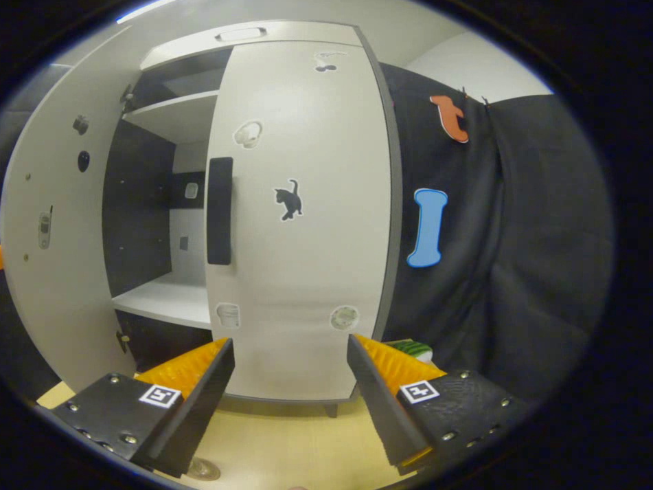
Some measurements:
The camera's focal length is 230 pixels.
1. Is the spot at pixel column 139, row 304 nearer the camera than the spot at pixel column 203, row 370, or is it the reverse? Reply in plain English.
Between the spot at pixel column 139, row 304 and the spot at pixel column 203, row 370, the one closer to the camera is the spot at pixel column 203, row 370.
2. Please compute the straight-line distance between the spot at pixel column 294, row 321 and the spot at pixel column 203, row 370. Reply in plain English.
The spot at pixel column 294, row 321 and the spot at pixel column 203, row 370 sit about 209 mm from each other.
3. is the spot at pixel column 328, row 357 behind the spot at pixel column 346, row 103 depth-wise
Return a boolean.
True
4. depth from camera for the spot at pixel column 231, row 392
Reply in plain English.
The camera is separated from the spot at pixel column 231, row 392 by 307 mm.
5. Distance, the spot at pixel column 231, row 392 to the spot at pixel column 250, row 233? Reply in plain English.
Going straight from the spot at pixel column 231, row 392 to the spot at pixel column 250, row 233 covers 358 mm.
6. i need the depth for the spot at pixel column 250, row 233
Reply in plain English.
The distance from the camera to the spot at pixel column 250, row 233 comes out to 260 mm.
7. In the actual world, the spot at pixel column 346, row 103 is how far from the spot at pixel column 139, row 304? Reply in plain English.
From the spot at pixel column 346, row 103 to the spot at pixel column 139, row 304 it is 519 mm.
